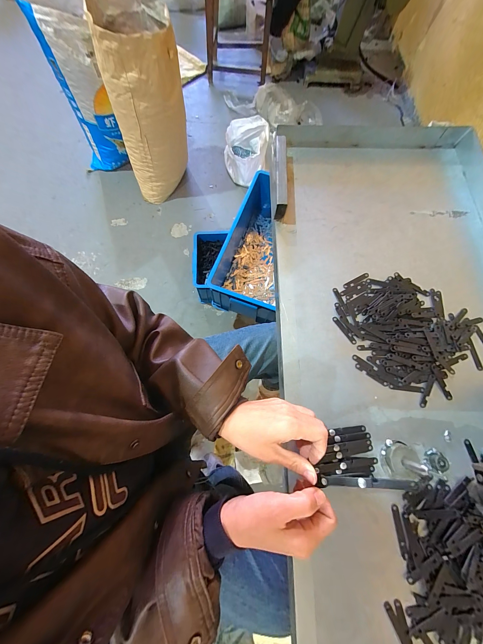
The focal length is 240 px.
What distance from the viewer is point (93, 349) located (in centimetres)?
21.2

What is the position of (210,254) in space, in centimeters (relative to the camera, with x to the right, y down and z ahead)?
(-15.5, -34.2, 116.0)

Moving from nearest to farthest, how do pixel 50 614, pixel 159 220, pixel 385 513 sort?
pixel 50 614 < pixel 385 513 < pixel 159 220

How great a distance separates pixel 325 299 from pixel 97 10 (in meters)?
1.52

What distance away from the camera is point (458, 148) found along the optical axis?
0.52m

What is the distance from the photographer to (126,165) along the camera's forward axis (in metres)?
1.48

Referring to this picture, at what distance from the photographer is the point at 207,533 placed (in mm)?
236

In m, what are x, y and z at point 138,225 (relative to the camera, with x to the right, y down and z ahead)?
(-0.624, -0.590, 1.392)

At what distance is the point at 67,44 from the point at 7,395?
154.7cm

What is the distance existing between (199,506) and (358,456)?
21.6cm

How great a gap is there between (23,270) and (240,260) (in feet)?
3.17

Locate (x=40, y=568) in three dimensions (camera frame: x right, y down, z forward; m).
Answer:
(-0.130, 0.158, 0.153)

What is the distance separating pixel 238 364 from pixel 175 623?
0.24 meters

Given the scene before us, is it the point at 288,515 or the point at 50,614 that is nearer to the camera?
the point at 50,614

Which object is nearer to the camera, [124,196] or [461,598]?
[461,598]

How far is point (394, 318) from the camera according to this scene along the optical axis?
1.246ft

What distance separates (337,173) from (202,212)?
1115 millimetres

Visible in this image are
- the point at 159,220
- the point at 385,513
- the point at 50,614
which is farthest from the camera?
the point at 159,220

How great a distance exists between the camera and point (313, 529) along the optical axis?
0.23 metres

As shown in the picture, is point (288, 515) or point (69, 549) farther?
point (288, 515)

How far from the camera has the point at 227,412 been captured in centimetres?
27.4

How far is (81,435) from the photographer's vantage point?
18.6 cm

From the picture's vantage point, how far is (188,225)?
139.8 cm
